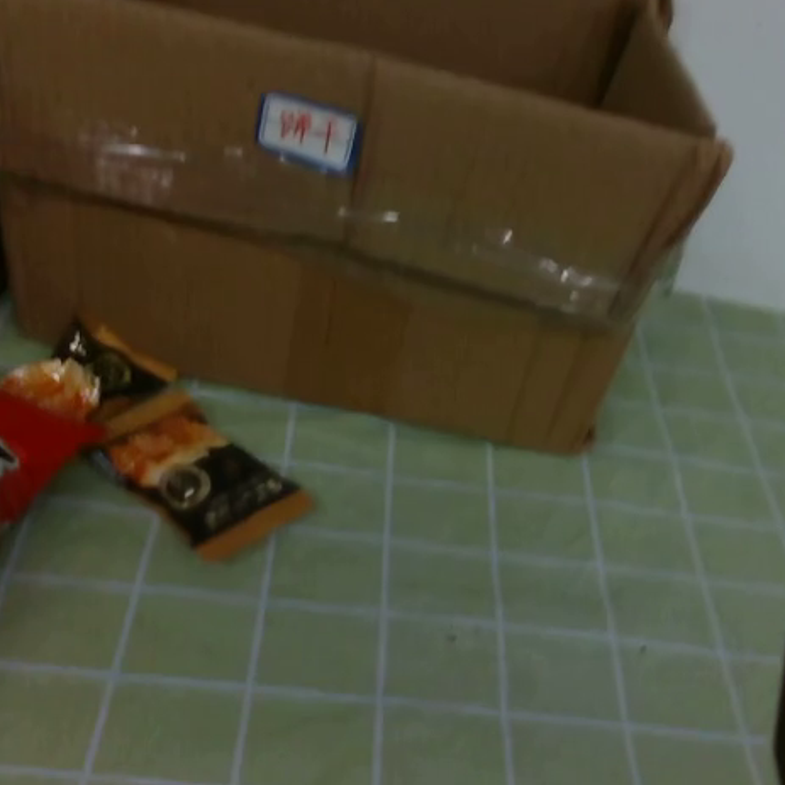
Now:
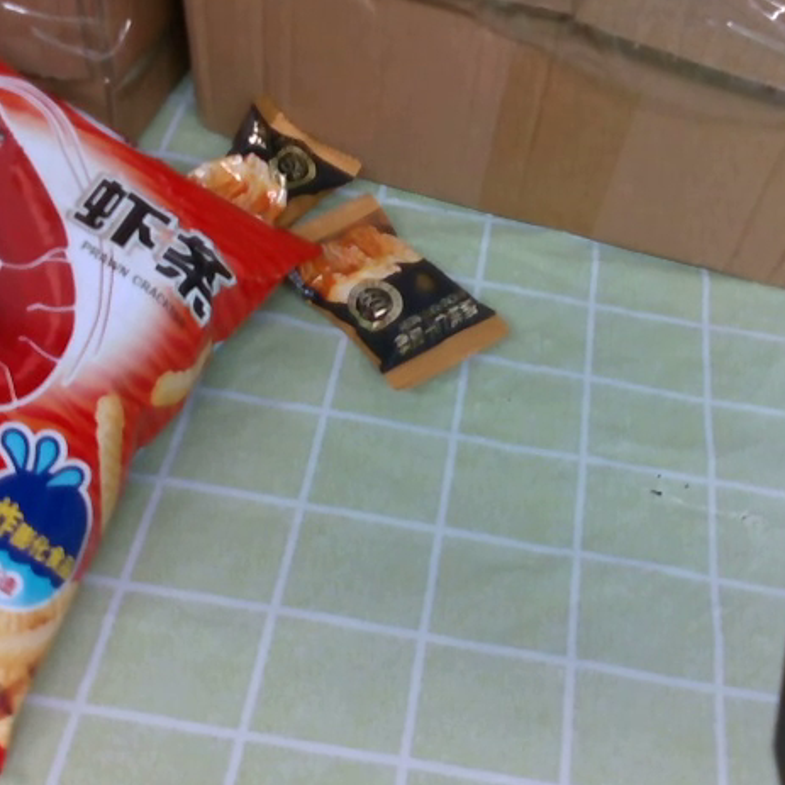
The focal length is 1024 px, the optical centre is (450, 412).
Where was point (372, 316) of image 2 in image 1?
[182, 496]
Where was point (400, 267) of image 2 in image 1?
[209, 451]
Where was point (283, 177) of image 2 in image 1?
[98, 379]
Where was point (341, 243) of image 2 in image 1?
[152, 433]
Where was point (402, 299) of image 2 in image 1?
[210, 480]
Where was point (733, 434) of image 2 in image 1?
[517, 582]
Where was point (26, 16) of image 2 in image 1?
out of view
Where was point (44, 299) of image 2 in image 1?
out of view
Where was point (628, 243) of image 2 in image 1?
[419, 422]
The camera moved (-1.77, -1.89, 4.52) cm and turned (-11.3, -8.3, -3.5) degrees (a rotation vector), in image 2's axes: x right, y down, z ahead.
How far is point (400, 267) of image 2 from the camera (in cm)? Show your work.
In image 1: (209, 451)
Lens distortion: small
Corrected for the turn = (209, 451) rotated by (11.3, 8.3, 3.5) degrees = (364, 239)
Shift in x = 364 - 400 = -36 px
Pixels from centre = 364 - 450 = -86 px
Depth = (focal length · move right - pixels from centre · move ahead) / shift = (1024 · (-1.77) - (-86) · 4.52) / (-36) = (-1812.48 - (-388.72)) / (-36) = -1423.76 / (-36) = 39.5 cm
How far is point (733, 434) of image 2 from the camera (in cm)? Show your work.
In image 1: (517, 582)
Lens distortion: small
Corrected for the turn = (517, 582) rotated by (11.3, 8.3, 3.5) degrees = (662, 388)
Shift in x = 662 - 733 = -71 px
Pixels from centre = 662 - 450 = 212 px
Depth = (focal length · move right - pixels from centre · move ahead) / shift = (1024 · (-1.77) - 212 · 4.52) / (-71) = (-1812.48 - 958.24) / (-71) = -2770.72 / (-71) = 39.0 cm
